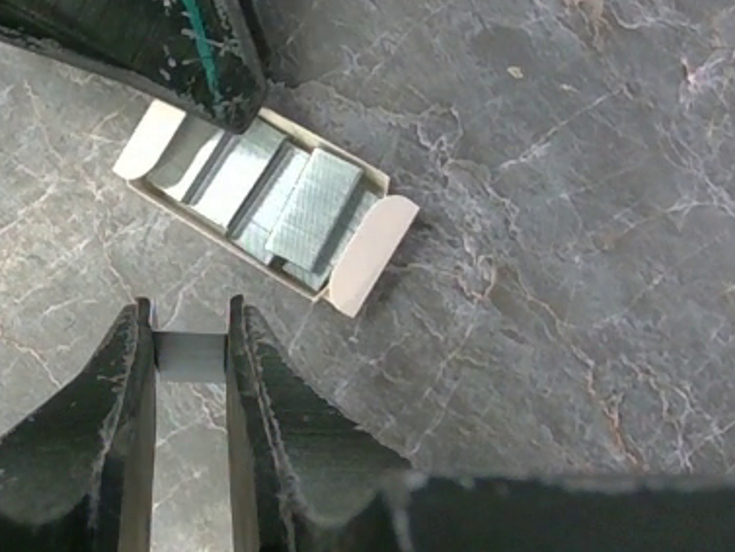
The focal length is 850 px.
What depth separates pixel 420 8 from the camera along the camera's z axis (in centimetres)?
20.8

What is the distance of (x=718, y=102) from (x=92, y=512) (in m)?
0.18

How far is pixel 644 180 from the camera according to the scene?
20.5 centimetres

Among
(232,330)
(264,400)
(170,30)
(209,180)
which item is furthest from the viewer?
(209,180)

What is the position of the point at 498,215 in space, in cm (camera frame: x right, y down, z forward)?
(2.9, -1.4, 20.6)

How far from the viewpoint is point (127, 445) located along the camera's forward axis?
3.31 inches

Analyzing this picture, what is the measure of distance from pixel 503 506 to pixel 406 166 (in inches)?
6.90

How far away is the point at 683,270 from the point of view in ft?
0.67

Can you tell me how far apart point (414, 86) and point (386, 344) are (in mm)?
62

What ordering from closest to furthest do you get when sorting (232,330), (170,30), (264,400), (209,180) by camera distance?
(264,400) < (232,330) < (170,30) < (209,180)

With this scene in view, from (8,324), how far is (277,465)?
154 mm

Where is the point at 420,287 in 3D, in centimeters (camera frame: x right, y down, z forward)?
(1.1, 0.3, 20.6)

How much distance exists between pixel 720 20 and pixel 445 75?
0.201ft

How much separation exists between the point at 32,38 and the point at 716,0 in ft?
0.50

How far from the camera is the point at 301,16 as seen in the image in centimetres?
20.9

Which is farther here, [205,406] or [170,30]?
[205,406]

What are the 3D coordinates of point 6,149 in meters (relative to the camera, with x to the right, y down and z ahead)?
(-0.096, -0.034, 0.210)

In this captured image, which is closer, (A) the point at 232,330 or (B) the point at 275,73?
(A) the point at 232,330

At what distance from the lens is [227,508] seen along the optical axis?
20.5 cm

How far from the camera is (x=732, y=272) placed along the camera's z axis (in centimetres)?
20.4

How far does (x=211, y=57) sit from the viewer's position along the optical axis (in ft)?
0.57

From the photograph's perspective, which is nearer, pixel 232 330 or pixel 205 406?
pixel 232 330

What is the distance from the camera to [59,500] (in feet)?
0.21
